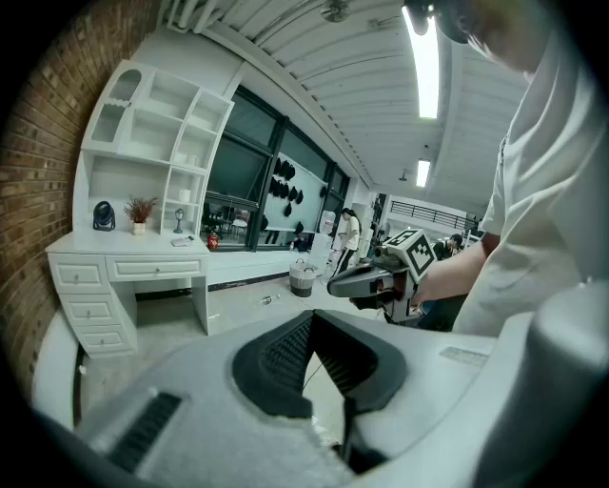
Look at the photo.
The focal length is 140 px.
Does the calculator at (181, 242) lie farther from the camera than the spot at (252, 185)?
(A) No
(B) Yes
(A)
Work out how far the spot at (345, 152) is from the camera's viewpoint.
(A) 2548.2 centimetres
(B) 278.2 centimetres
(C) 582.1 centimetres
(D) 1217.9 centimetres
(B)
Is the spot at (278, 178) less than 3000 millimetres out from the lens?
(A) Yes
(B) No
(A)
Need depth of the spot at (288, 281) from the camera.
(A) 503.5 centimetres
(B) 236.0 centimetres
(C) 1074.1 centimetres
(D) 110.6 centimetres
(B)
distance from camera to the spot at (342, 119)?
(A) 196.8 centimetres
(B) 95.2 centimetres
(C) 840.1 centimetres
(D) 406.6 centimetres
(A)
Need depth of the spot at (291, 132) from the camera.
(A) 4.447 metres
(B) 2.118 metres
(B)
